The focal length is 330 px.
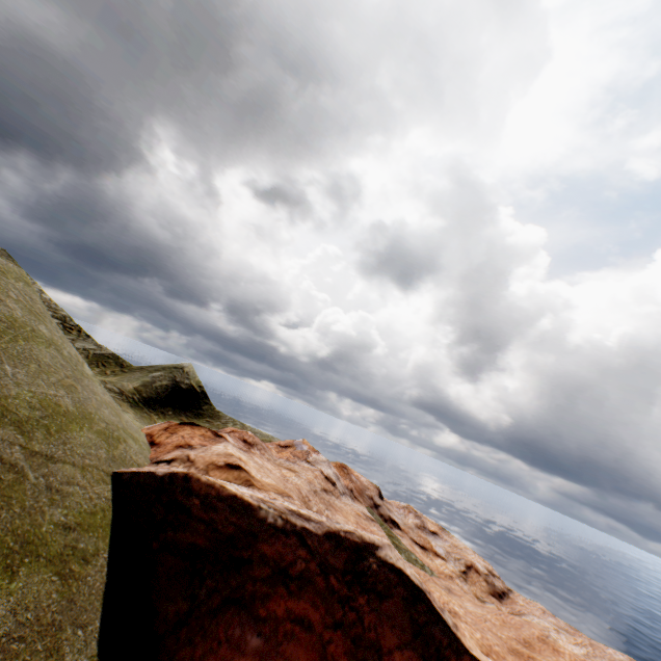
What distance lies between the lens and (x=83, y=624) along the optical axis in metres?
7.86

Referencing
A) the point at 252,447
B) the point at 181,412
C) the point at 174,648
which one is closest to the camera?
the point at 174,648

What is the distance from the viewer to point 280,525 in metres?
11.5

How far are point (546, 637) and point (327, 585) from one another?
21.1 m

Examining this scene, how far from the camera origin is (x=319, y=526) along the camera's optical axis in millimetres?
11893

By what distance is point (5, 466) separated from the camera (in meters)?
8.26

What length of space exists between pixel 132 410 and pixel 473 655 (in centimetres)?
2497

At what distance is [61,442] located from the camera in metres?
10.0

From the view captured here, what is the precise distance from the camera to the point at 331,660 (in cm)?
984

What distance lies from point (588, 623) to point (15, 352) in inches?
3840

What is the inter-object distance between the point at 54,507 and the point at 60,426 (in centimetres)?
258

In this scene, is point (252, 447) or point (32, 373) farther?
point (252, 447)

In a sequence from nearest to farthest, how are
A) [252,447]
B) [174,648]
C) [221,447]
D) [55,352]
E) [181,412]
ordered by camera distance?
[174,648], [55,352], [221,447], [252,447], [181,412]

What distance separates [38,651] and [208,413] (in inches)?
964

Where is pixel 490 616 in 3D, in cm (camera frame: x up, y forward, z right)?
(-1906, 2196, 1057)

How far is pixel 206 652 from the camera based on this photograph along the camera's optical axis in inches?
364

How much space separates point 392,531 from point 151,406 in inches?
869

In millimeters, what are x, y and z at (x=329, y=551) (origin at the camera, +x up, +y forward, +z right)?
(-7657, 11430, -19)

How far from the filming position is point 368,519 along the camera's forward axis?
848 inches

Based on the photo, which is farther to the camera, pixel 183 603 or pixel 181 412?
pixel 181 412

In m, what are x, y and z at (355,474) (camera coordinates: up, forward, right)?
(-13.00, 29.71, 2.28)

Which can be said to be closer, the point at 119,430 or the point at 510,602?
the point at 119,430

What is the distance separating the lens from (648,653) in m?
61.0
